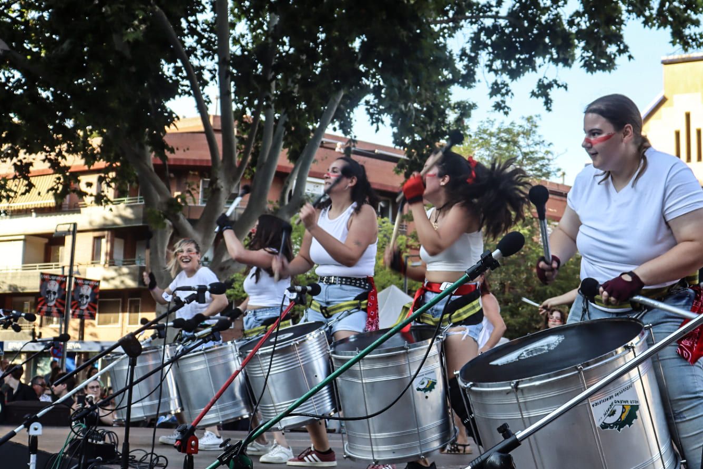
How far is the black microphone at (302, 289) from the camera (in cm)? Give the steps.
Opposite edges: (287, 290), (320, 287)
Real size across the view ~ 20.0 cm
Apparent size = sqrt((320 - 287)**2 + (290 - 287)**2) = 33 px
Focal length ~ 930 px
Depth = focal length * real size / apparent size = 930 * 20.0 / 33 = 563.6 cm
